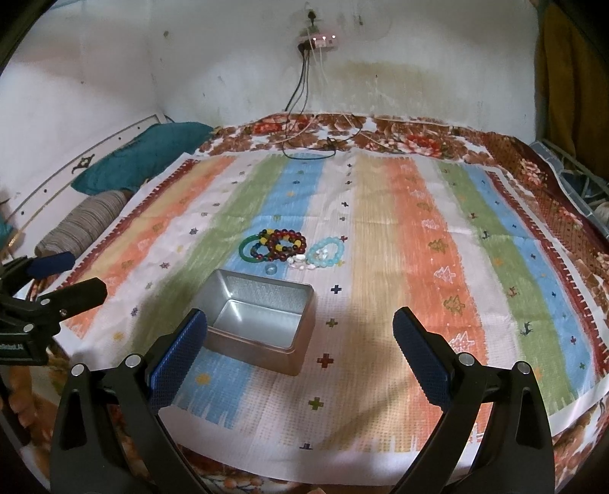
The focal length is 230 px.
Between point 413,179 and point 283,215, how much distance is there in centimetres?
39.3

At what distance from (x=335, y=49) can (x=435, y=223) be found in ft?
2.85

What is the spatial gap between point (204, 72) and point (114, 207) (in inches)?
33.03

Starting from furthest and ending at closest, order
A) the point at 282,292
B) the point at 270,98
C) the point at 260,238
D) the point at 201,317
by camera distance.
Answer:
1. the point at 270,98
2. the point at 260,238
3. the point at 282,292
4. the point at 201,317

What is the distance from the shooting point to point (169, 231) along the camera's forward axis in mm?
498

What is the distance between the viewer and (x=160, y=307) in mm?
329

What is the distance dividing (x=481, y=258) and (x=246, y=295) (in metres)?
0.43

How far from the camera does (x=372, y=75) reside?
0.78 meters

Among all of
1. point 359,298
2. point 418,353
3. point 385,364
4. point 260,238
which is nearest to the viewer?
point 418,353

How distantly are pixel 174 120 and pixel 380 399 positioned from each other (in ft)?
5.05

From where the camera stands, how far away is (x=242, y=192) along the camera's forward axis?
606mm

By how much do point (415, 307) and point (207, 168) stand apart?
0.81 metres

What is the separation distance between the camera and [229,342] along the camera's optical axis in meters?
0.24

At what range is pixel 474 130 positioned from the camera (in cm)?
78.1

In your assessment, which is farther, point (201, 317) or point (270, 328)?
point (270, 328)

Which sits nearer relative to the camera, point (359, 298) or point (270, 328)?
point (270, 328)

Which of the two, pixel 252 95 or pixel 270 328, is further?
pixel 252 95

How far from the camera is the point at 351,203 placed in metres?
0.51

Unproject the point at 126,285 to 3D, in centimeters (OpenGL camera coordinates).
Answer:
(-35.7, -7.6, -36.7)

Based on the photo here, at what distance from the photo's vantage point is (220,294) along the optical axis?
0.32 metres

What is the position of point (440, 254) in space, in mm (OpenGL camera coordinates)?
(252, -10, -381)

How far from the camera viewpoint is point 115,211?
58.8cm

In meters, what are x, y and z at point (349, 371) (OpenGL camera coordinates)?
(0.054, -0.145, -0.245)
